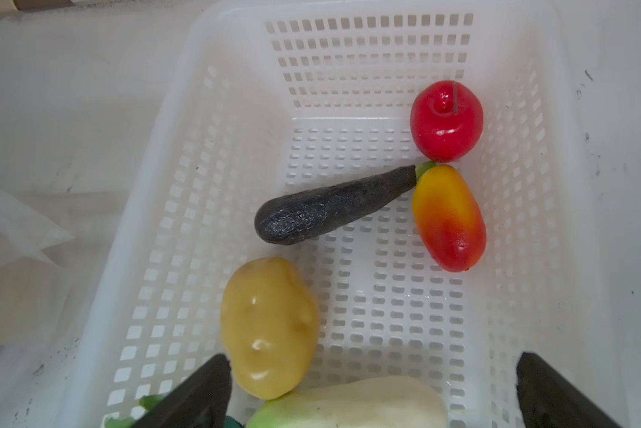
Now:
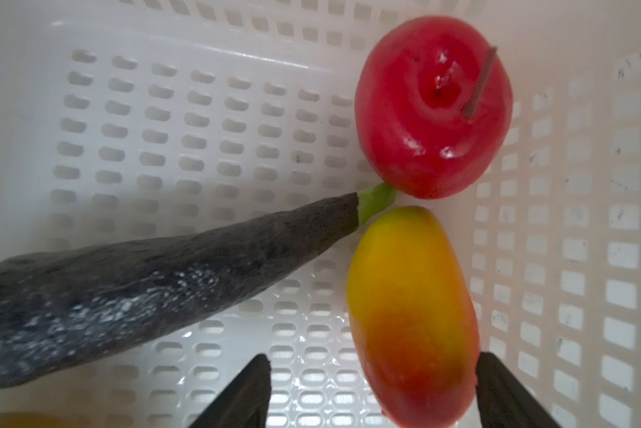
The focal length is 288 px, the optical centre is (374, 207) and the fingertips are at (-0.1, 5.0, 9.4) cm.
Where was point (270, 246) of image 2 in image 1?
[376, 182]
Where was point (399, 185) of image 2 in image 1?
[434, 157]
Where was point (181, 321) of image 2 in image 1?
[343, 217]
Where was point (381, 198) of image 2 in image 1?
[427, 166]
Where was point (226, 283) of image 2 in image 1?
[359, 198]
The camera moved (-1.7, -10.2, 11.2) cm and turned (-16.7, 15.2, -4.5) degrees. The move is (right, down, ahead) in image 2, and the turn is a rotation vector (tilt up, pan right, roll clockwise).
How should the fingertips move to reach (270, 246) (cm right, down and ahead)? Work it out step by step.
Same point in image 1: (376, 182)
Lens distortion: small
With the camera's turn undone = (376, 182) rotated by (16.7, -15.2, 4.5) degrees = (300, 87)
Disparity in y = 87 − 246 = -159 px
Pixels from centre = 87 − 207 = -120 px
Depth = (focal length × move down − pixels from centre × move ahead) ÷ disparity = (288 × (-10.2) − (-120) × 11.2) ÷ (-159) = (-2937.6 − (-1344)) ÷ (-159) = -1593.6 ÷ (-159) = 10.0 cm
Right of the camera = (x − centre x) × depth ÷ focal length = (270 − 374) × 10.0 ÷ 288 = -3.6 cm
Down from the camera = (y − centre y) × depth ÷ focal length = (246 − 207) × 10.0 ÷ 288 = 1.4 cm
From the fingertips = (right, down, depth) − fingertips = (-3.6, 1.4, 10.0) − (-0.1, 5.0, 9.4) = (-3.5, -3.6, 0.6) cm
Between the fingers? no
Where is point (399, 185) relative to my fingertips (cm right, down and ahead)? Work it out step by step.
Same point in image 1: (434, 157)
Lens distortion: small
With the camera's turn undone = (434, 157) rotated by (16.7, -15.2, 4.5) degrees = (366, 67)
Disparity in y = 67 − 185 = -118 px
Pixels from centre = 67 − 207 = -140 px
Depth = (focal length × move down − pixels from centre × move ahead) ÷ disparity = (288 × (-10.2) − (-140) × 11.2) ÷ (-118) = (-2937.6 − (-1568)) ÷ (-118) = -1369.6 ÷ (-118) = 11.6 cm
Right of the camera = (x − centre x) × depth ÷ focal length = (399 − 374) × 11.6 ÷ 288 = 1.0 cm
Down from the camera = (y − centre y) × depth ÷ focal length = (185 − 207) × 11.6 ÷ 288 = -0.9 cm
From the fingertips = (right, down, depth) − fingertips = (1.0, -0.9, 11.6) − (-0.1, 5.0, 9.4) = (1.1, -5.9, 2.2) cm
Between the fingers? no
